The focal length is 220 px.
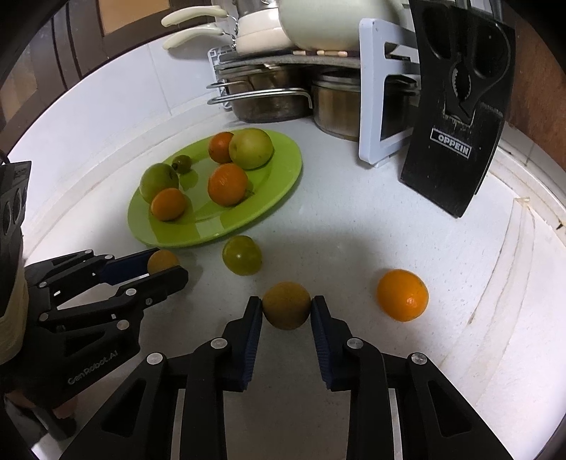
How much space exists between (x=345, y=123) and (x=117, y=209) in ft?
1.182

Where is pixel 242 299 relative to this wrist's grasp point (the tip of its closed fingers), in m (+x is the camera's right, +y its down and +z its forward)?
(-0.033, 0.004, 0.024)

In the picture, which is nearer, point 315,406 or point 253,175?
point 315,406

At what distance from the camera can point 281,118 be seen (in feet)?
1.128

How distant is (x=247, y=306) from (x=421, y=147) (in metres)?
0.205

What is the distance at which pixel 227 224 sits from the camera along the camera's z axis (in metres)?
0.177

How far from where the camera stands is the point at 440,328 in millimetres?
117

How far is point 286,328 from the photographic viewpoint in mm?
116

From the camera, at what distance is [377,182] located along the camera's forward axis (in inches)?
8.49

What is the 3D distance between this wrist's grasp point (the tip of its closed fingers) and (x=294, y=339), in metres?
0.026

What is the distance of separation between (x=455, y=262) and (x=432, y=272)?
29 mm

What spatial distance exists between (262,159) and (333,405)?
0.772 ft

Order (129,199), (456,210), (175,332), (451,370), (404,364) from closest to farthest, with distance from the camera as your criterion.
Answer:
1. (404,364)
2. (451,370)
3. (175,332)
4. (456,210)
5. (129,199)

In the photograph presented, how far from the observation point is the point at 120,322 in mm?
79

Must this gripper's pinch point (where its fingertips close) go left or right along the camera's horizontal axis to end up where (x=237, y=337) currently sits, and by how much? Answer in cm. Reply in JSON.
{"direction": "left", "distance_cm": 2.1}

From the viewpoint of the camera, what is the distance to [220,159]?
0.826 feet

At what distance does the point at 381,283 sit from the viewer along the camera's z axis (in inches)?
5.11

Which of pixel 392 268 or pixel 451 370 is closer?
pixel 451 370

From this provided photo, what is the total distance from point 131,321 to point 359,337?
13.6cm

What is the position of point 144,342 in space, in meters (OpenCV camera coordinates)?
(-0.115, 0.080, 0.136)

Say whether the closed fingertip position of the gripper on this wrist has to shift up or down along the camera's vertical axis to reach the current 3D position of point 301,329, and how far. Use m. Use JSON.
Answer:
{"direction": "down", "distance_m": 0.020}

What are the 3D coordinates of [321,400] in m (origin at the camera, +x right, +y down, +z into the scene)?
(0.021, 0.094, 0.105)

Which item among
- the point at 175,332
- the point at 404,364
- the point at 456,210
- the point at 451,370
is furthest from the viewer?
the point at 456,210

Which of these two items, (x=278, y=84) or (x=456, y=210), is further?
(x=278, y=84)

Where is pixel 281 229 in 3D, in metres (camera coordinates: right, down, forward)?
(-0.004, -0.012, 0.190)

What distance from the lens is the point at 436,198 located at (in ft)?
0.591

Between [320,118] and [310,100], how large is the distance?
0.034 m
